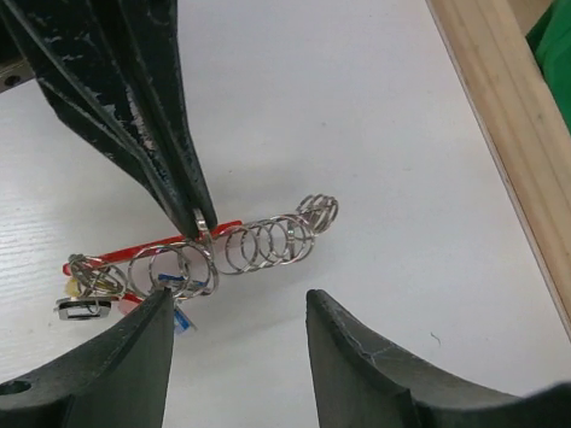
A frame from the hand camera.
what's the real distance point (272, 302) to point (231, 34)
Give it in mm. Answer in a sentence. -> Point (272, 302) and point (231, 34) sit about 191 mm from each other.
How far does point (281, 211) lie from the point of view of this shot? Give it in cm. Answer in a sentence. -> The estimated depth of point (281, 211) from the camera is 31.1 cm.
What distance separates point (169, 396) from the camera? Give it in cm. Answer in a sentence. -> Seen from the camera, point (169, 396) lies at a depth of 25.4 cm.
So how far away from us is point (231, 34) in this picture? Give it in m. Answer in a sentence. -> Relative to the camera, point (231, 34) sits at a depth of 0.340 m.
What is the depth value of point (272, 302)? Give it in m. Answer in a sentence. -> The depth of point (272, 302) is 0.290 m.
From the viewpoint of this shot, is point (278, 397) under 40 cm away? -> Yes
